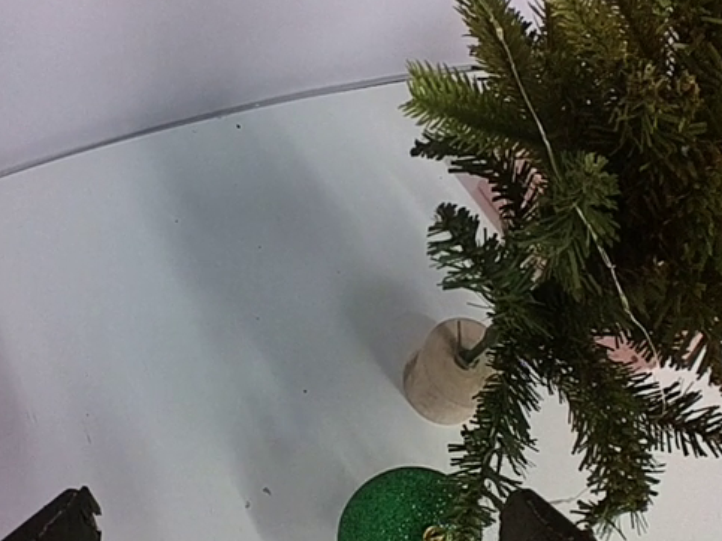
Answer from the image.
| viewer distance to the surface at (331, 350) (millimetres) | 408 |
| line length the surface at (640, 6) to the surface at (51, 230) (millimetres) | 453 |
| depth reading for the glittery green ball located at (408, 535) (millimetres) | 211 |
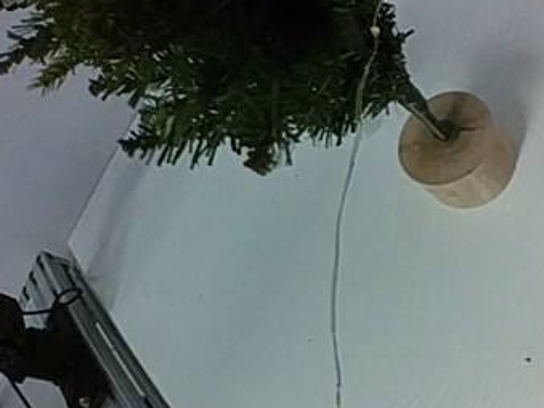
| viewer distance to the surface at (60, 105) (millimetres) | 725 |
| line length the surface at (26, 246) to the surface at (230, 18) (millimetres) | 694 |
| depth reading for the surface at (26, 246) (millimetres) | 774 |
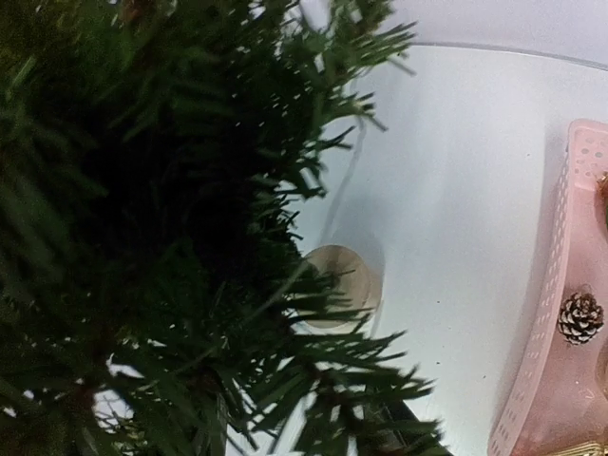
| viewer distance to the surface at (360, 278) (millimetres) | 266 |
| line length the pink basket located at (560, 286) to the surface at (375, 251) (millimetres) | 182 |
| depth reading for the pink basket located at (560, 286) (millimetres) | 164 |
